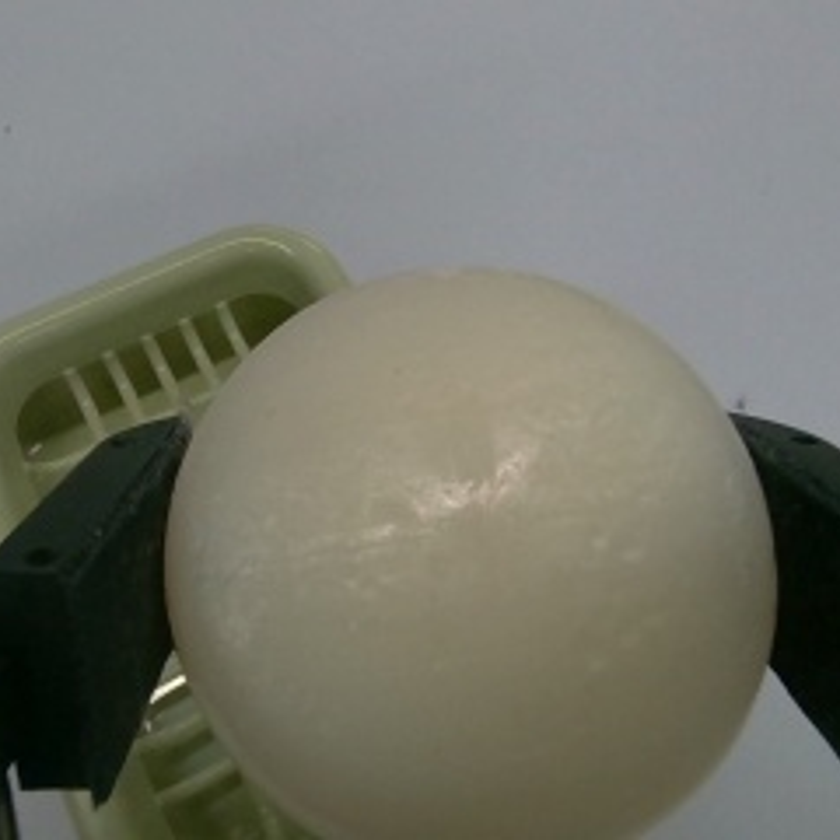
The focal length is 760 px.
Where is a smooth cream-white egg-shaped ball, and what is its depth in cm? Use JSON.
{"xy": [474, 568], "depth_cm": 6.8}
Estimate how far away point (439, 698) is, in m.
0.067
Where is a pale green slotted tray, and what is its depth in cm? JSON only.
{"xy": [110, 358], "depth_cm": 16.3}
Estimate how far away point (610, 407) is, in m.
0.074
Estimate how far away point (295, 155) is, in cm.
21.3
